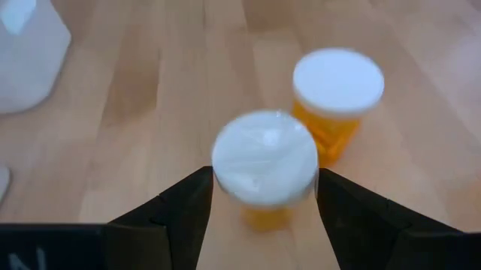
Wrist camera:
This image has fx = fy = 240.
Operator: Give me the range from the camera to the white cap at pixel (264, 152). I need it in centimeters. Roughly is fine.
Robot: The estimated depth of the white cap at pixel (264, 152) from the camera is 10 cm.
Operator: wrist cam says up or down from the tool axis for the white cap at pixel (264, 152)?
Robot: For the jaws to point directly at the white cap at pixel (264, 152), the camera frame direction is up.
